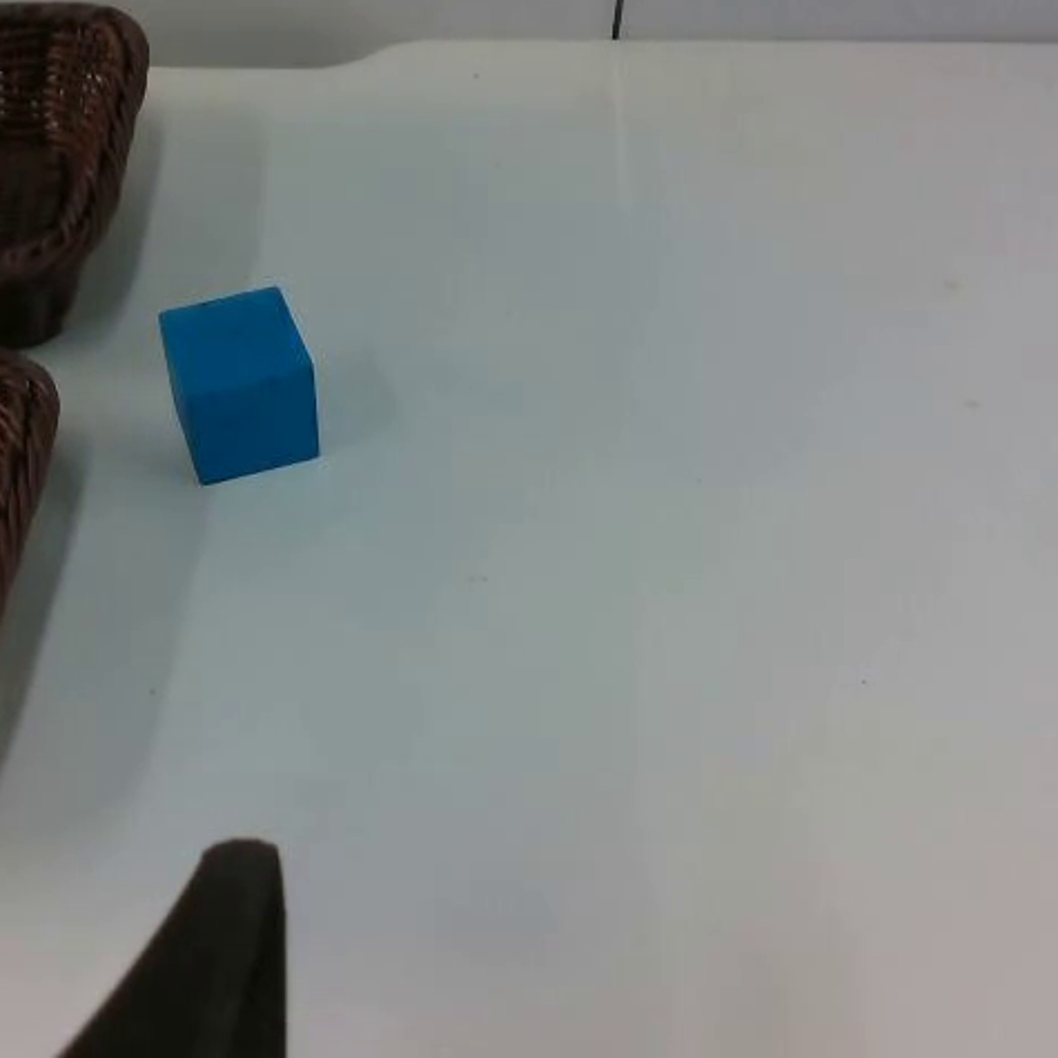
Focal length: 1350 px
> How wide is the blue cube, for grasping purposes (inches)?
2.0 in
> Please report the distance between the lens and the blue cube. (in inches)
19.6 in
